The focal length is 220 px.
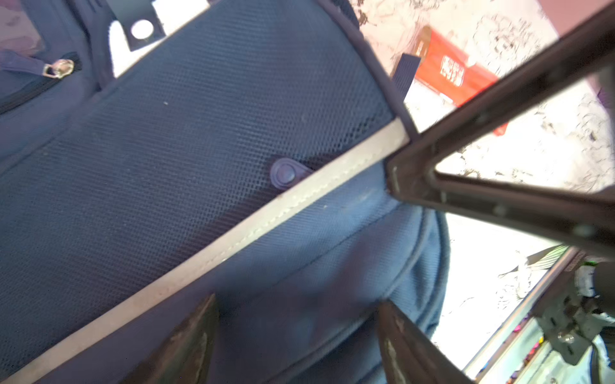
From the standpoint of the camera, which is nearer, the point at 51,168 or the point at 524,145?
the point at 51,168

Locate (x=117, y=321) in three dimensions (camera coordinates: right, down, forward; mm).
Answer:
(-82, 58, 100)

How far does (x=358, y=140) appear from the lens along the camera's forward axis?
0.087m

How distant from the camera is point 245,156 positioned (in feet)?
0.321

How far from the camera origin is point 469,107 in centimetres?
6.2

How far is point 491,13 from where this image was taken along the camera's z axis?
1.118 ft

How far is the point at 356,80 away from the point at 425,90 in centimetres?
25.9

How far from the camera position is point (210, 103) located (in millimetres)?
103

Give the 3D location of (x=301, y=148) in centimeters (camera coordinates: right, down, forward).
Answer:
(0.2, -1.6, 9.4)

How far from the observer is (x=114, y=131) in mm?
119

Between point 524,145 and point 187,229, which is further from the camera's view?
point 524,145

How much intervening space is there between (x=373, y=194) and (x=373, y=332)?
0.193 feet

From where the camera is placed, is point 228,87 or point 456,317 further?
point 456,317

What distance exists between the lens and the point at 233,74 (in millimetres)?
102

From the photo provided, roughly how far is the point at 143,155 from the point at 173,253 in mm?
49

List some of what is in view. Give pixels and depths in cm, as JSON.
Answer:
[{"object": "red packet", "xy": [456, 72], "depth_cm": 29.3}]

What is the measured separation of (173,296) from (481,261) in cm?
32.7

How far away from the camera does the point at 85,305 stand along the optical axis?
0.106 meters
